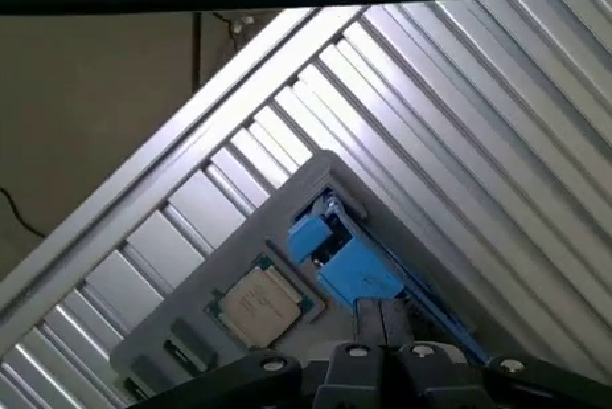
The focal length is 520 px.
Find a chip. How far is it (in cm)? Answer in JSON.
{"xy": [262, 305], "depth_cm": 32.7}
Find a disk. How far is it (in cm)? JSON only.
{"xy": [344, 261], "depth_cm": 18.4}
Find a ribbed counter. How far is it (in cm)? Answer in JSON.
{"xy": [576, 111], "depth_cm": 34.3}
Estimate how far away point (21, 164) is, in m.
1.197
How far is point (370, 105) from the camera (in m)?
0.343
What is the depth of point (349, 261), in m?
0.184
